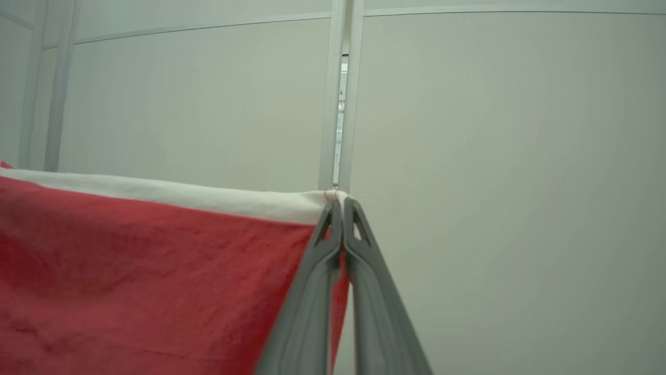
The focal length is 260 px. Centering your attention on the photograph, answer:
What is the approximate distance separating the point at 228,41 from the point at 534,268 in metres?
0.97

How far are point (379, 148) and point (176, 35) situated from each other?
2.274ft

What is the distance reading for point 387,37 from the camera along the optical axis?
0.66 metres

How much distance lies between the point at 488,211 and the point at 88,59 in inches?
51.55

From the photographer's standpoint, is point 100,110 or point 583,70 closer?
point 583,70

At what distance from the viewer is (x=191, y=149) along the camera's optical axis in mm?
741

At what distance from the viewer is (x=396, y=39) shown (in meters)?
0.65

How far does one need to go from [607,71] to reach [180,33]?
1.12 metres

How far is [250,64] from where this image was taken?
27.57 inches

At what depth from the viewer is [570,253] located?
1.847 feet

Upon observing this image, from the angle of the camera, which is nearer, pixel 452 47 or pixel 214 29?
pixel 452 47

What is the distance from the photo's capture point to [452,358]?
1.991ft

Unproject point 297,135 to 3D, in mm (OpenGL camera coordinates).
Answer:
(-89, 134, -677)

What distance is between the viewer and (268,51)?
27.15 inches

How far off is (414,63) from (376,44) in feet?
0.37

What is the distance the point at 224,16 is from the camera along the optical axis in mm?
711

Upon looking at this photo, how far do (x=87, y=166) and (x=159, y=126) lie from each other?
321 millimetres

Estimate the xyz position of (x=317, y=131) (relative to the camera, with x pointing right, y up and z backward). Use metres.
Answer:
(-0.038, 0.141, -0.666)

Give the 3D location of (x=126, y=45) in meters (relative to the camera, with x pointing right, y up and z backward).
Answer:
(-0.654, 0.449, -0.790)

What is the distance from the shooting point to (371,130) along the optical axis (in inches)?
25.91

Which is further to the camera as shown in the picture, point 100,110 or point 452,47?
point 100,110
